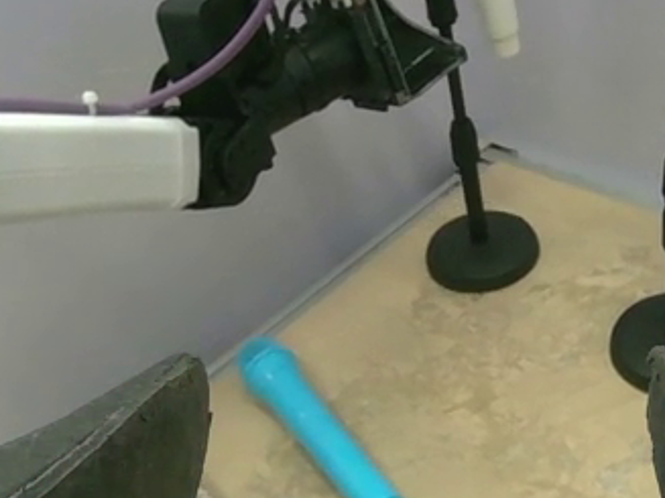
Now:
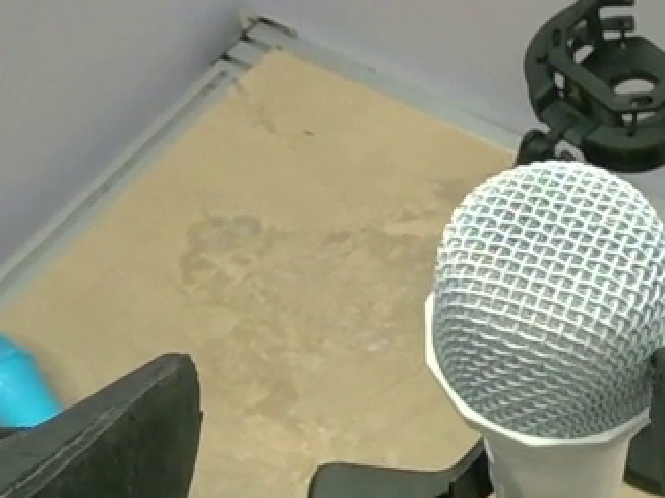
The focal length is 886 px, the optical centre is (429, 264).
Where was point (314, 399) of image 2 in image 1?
[509, 400]
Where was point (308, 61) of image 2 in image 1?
[524, 169]
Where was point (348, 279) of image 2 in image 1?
[545, 317]
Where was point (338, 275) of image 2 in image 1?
[536, 314]
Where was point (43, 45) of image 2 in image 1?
[325, 147]
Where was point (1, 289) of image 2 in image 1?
[278, 325]
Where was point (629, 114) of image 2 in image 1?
out of view
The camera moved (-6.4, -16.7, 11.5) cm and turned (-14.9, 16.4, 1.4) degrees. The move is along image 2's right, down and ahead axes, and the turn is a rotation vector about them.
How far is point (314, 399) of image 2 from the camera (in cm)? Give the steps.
Match in image 1: (509, 400)
Lens distortion: small
Without the rotation = (509, 400) rotated by (14.9, -16.4, -1.4) degrees = (252, 168)
Shift in y = 168 − 399 = -231 px
Pixels from centre = 168 − 264 = -96 px
Depth = (focal length × move down − pixels from centre × move ahead) / shift = (886 × (-16.7) − (-96) × 11.5) / (-231) = (-14796.2 − (-1104)) / (-231) = -13692.2 / (-231) = 59.3 cm
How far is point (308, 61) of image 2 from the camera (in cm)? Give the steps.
Match in image 1: (524, 169)
Lens distortion: small
Without the rotation = (524, 169) rotated by (14.9, -16.4, -1.4) degrees = (259, -80)
Shift in y = -80 − 61 = -141 px
Pixels from centre = -80 − 264 = -344 px
Depth = (focal length × move down − pixels from centre × move ahead) / shift = (886 × (-16.7) − (-344) × 11.5) / (-141) = (-14796.2 − (-3956)) / (-141) = -10840.2 / (-141) = 76.9 cm
